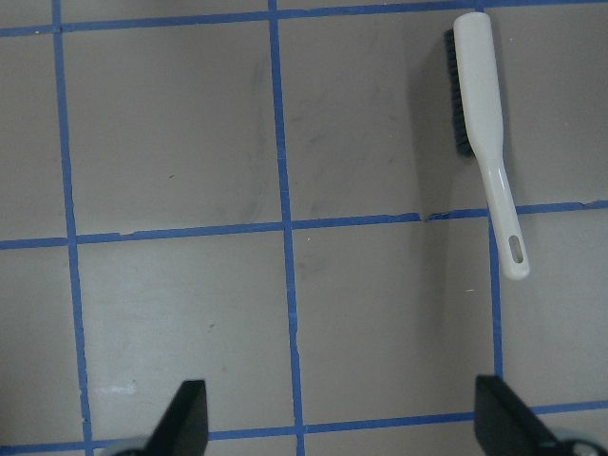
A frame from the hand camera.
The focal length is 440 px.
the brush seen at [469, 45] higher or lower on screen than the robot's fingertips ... higher
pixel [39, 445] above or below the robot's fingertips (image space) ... below
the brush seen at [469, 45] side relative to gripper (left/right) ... right
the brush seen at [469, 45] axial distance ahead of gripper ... 0.31 meters
